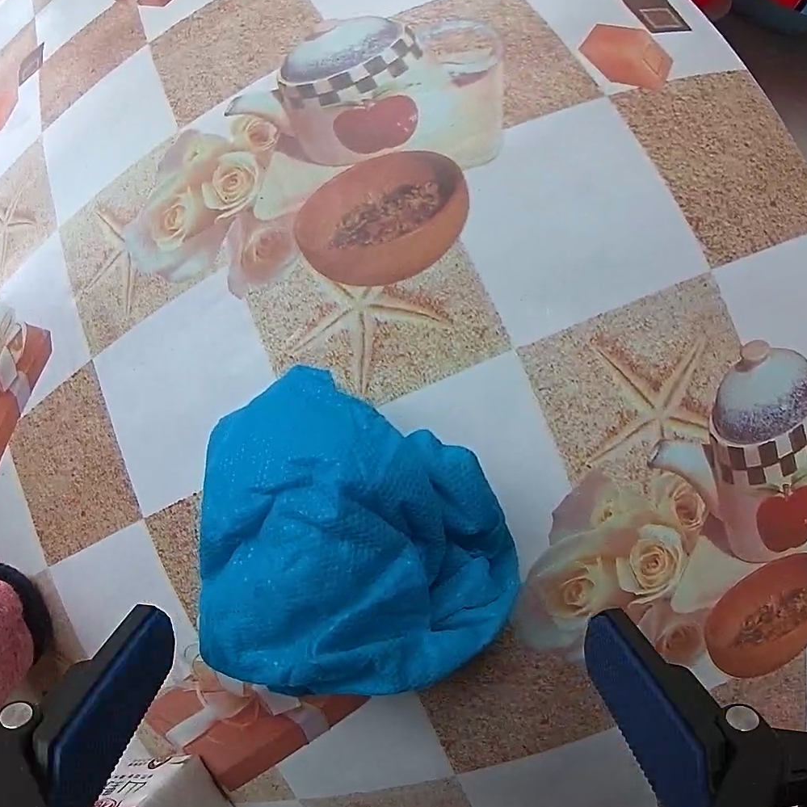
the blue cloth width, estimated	7 centimetres
